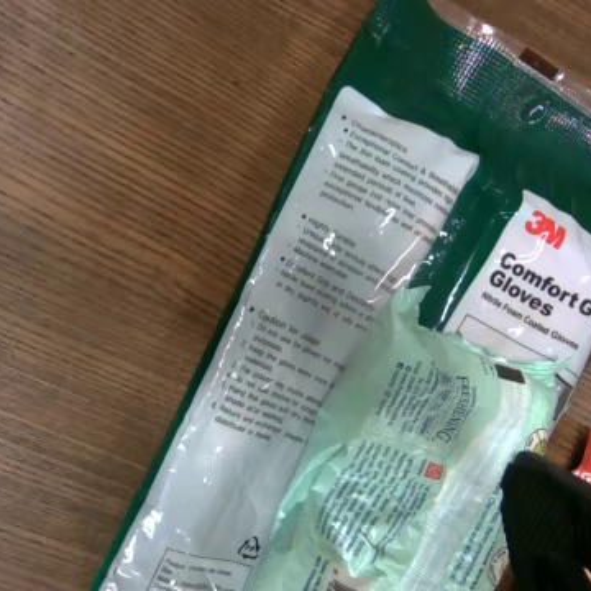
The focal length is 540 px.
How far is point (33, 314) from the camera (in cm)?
17.3
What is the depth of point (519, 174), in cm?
18.3
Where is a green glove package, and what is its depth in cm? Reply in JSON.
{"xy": [480, 187], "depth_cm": 18.0}
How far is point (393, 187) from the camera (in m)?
0.177
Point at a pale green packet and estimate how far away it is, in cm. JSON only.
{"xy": [432, 409], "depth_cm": 15.1}
